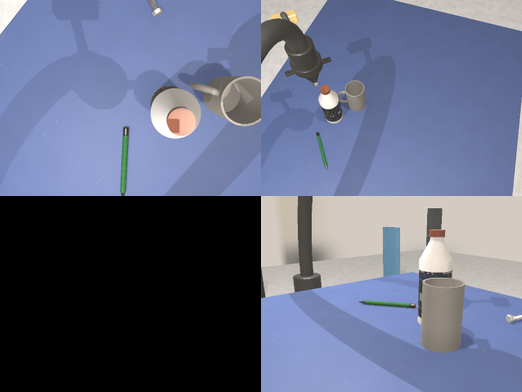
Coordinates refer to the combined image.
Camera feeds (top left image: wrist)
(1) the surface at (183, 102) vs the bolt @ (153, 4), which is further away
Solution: bolt @ (153, 4)
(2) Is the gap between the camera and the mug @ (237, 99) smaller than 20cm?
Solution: no
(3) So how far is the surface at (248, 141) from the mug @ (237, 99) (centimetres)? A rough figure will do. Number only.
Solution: 8
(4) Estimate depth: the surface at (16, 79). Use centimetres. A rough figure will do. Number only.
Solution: 45
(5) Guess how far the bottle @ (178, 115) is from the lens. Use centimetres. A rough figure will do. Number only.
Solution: 25
